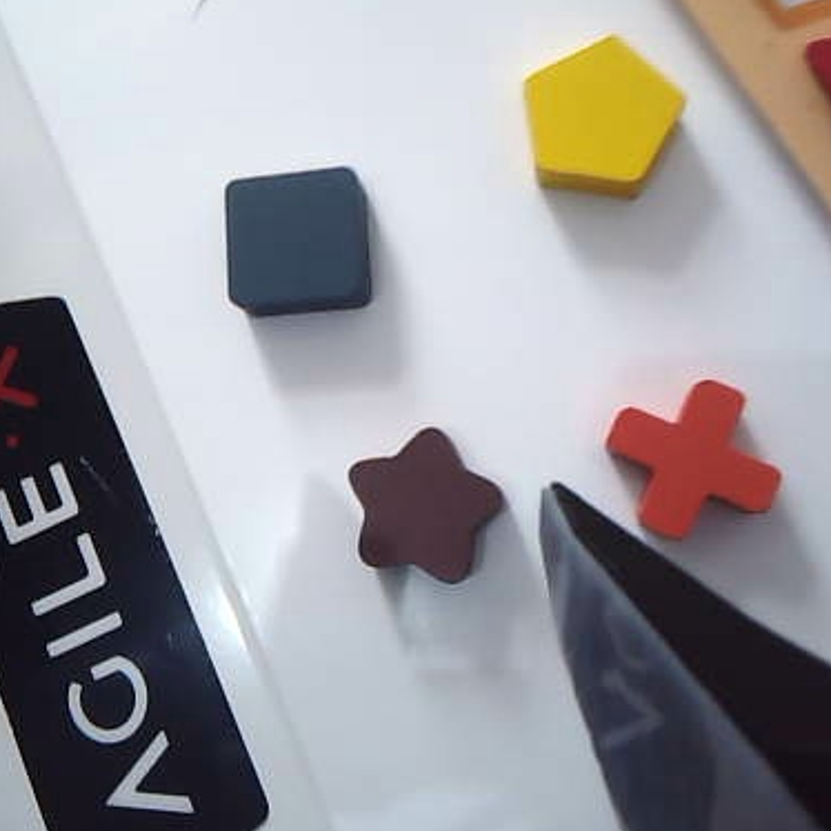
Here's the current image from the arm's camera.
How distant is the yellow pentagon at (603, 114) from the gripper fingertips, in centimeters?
13.6 cm.
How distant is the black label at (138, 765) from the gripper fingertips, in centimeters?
17.4 cm.
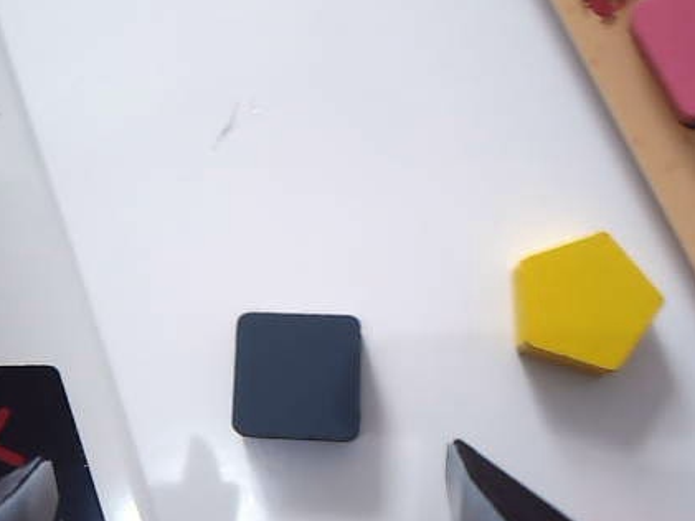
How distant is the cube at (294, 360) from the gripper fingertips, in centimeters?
5.7 cm.
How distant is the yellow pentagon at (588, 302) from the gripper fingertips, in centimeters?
10.1 cm.
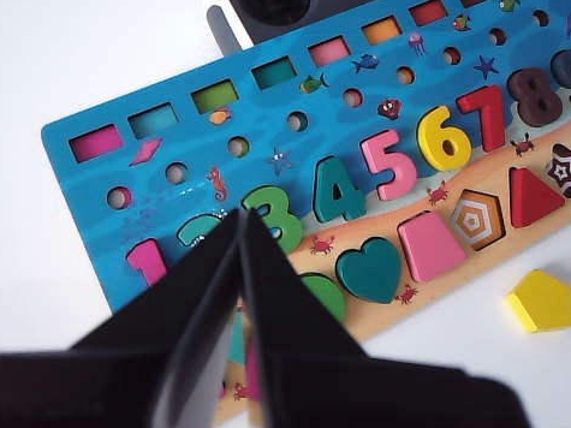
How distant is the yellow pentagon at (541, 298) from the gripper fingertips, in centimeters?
24.8 cm.
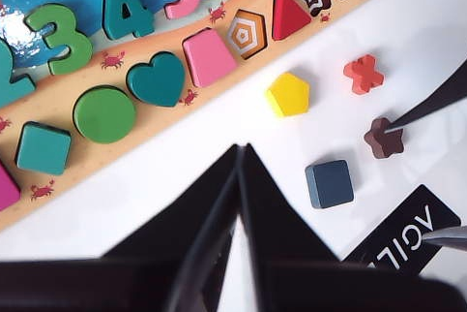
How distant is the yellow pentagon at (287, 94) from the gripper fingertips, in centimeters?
19.8 cm.
